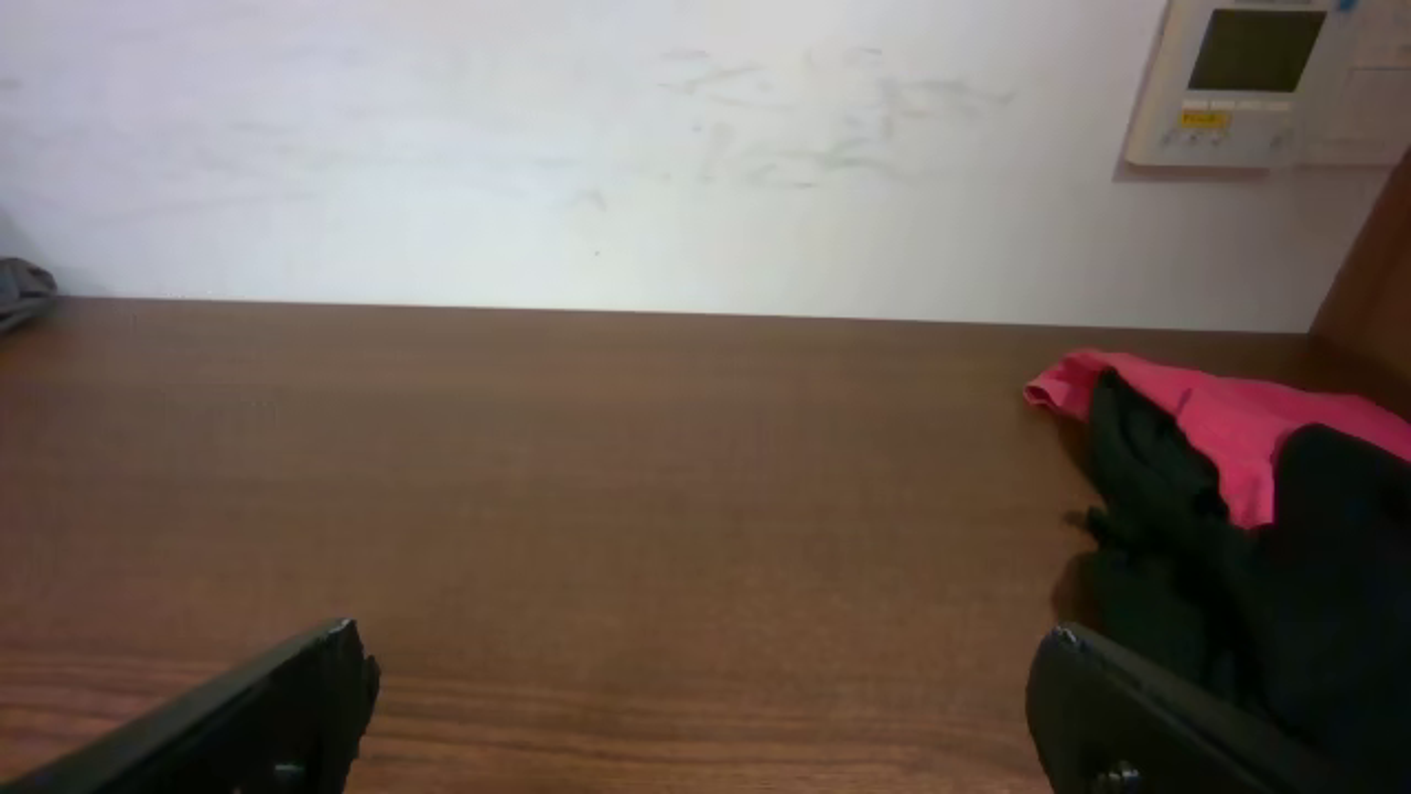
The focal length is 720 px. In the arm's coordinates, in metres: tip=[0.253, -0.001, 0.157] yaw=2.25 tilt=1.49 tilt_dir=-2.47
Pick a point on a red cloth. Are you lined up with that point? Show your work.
Red cloth: at (1237, 415)
Where the gripper would land if it went straight down: below the picture
Error right in the picture: about 0.304 m
Error up in the picture: about 0.276 m
Picture right, in the arm's axes = (cos(yaw), sin(yaw)) = (cos(2.25), sin(2.25)) = (-0.628, 0.778)
Picture up, in the arm's axes = (-sin(yaw), cos(yaw)) = (-0.778, -0.628)
Move = error right * picture right + error up * picture up = 0.304 * (-0.628, 0.778) + 0.276 * (-0.778, -0.628) = (-0.406, 0.063) m
Target = tip + move = (0.253, -0.001) + (-0.406, 0.063) = (-0.153, 0.062) m
Distance to move = sqrt((-0.406)^2 + 0.063^2) = 0.411 m
Lined up (within 0.02 m)? 0.411 >= 0.02, so no
